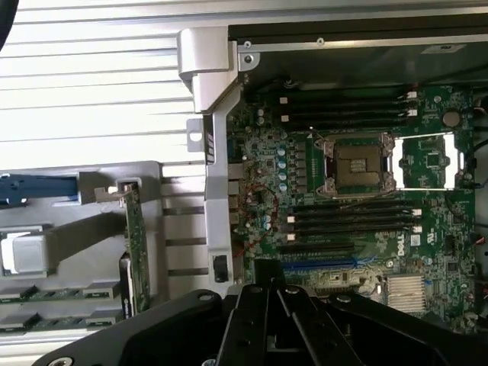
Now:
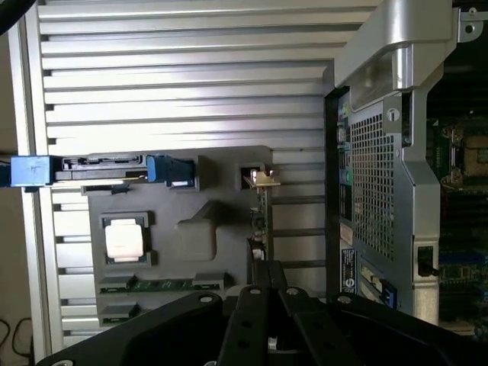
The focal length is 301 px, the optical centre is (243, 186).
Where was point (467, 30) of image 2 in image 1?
[246, 60]
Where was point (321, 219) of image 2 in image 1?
hidden
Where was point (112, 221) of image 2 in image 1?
[8, 235]
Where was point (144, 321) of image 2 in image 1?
on the gripper
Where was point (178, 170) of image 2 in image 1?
[33, 187]
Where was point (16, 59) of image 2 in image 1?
out of view
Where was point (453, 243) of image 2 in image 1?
[331, 249]
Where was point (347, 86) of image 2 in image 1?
hidden
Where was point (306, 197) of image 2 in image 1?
[195, 208]
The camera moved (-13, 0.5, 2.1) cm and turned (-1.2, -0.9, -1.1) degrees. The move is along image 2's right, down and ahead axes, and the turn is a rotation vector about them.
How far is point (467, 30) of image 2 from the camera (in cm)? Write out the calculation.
In image 1: (246, 60)
Lens distortion: small
Corrected for the turn = (246, 60) rotated by (1.2, 0.9, 1.1) degrees = (253, 53)
Shift in x = 253 - 467 = -214 px
Pixels from centre = 253 - 243 = 10 px
Depth = (focal length * move right - pixels from centre * move ahead) / shift = (301 * (-13) - 10 * 2.1) / (-214) = (-3913 - 21) / (-214) = -3934 / (-214) = 18.4 cm
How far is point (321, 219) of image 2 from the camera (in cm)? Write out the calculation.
In image 1: hidden, so can't triangulate
Depth ~ 36.2 cm
